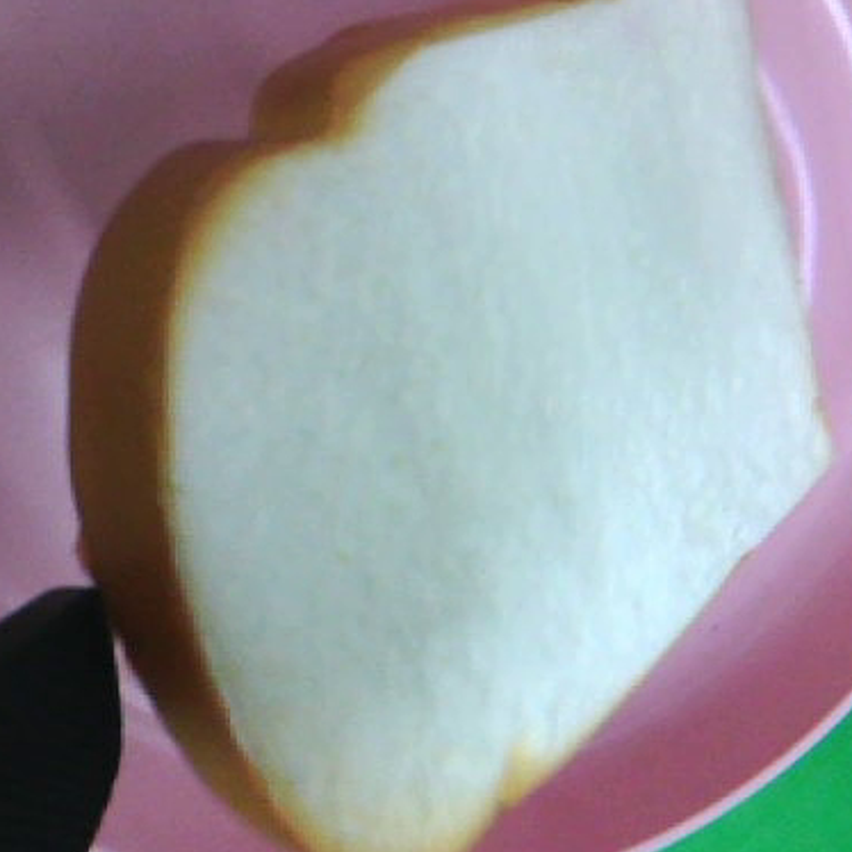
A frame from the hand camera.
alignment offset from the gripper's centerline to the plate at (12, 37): 6.6 centimeters left; 6.0 centimeters up
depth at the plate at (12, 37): 15.1 centimeters
